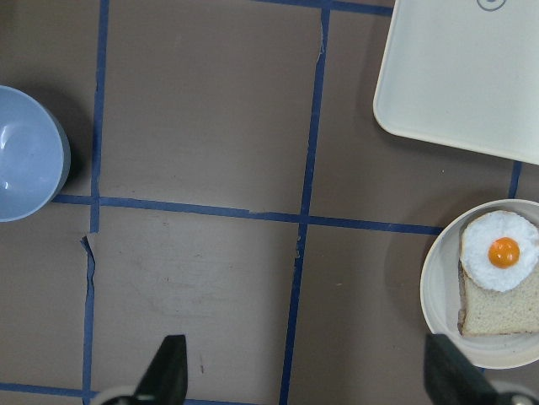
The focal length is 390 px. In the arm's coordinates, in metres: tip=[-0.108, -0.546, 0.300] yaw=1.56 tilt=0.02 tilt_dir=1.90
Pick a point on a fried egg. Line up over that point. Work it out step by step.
Fried egg: at (500, 240)
Where the gripper would land: (277, 228)
Offset right in the image ≈ 0.248 m
Offset up in the image ≈ -0.013 m
Image right, in the arm's axes = (cos(yaw), sin(yaw)) = (cos(1.56), sin(1.56)) = (0.011, 1.000)
Image up, in the arm's axes = (-sin(yaw), cos(yaw)) = (-1.000, 0.011)
Move = offset right * image right + offset up * image up = 0.248 * (0.011, 1.000) + (-0.013) * (-1.000, 0.011) = (0.016, 0.248) m
Goal = tip + move = (-0.108, -0.546) + (0.016, 0.248) = (-0.092, -0.298) m
Length of the move = sqrt(0.016^2 + 0.248^2) = 0.249 m
Lined up before the move (within 0.02 m)? 0.249 >= 0.02, so no
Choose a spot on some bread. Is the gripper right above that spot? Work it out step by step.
Bread: at (489, 311)
Where the gripper would land: (277, 228)
Offset right in the image ≈ 0.247 m
Offset up in the image ≈ -0.099 m
Image right, in the arm's axes = (cos(yaw), sin(yaw)) = (cos(1.56), sin(1.56)) = (0.011, 1.000)
Image up, in the arm's axes = (-sin(yaw), cos(yaw)) = (-1.000, 0.011)
Move = offset right * image right + offset up * image up = 0.247 * (0.011, 1.000) + (-0.099) * (-1.000, 0.011) = (0.102, 0.246) m
Goal = tip + move = (-0.108, -0.546) + (0.102, 0.246) = (-0.006, -0.300) m
Length of the move = sqrt(0.102^2 + 0.246^2) = 0.266 m
Lined up (within 0.02 m)? 0.266 >= 0.02, so no
